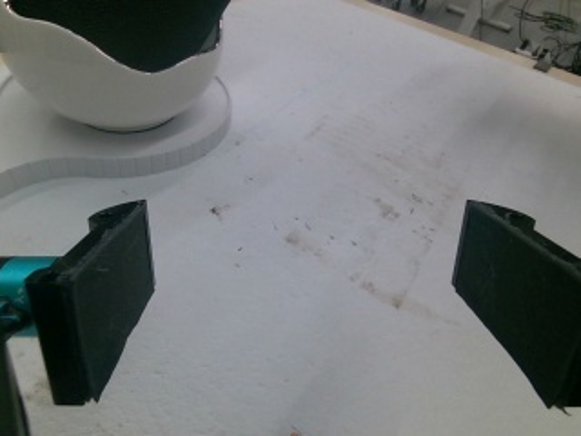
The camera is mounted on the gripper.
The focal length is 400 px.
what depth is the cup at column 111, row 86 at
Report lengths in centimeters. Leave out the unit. 21.4
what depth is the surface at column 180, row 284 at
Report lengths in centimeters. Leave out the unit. 20.4
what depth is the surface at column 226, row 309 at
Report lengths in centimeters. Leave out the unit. 19.8
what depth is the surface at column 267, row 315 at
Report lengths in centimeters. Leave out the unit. 20.0
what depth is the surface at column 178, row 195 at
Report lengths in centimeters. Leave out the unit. 24.9
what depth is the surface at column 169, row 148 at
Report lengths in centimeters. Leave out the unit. 26.2
